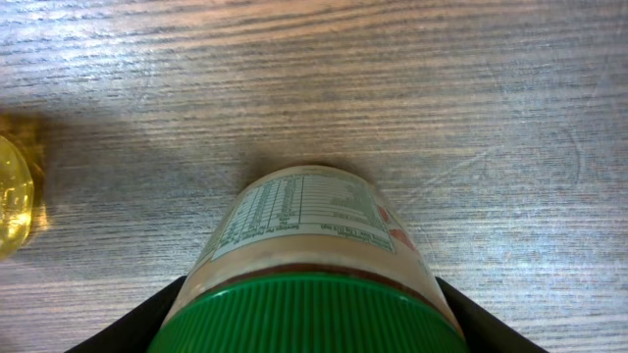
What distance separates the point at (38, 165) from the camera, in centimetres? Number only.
11.2
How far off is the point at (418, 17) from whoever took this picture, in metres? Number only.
0.095
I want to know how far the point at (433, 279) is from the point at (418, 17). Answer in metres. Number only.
0.076
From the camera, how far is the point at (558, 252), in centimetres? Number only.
12.2
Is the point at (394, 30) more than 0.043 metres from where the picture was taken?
Yes
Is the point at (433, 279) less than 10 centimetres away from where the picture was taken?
Yes
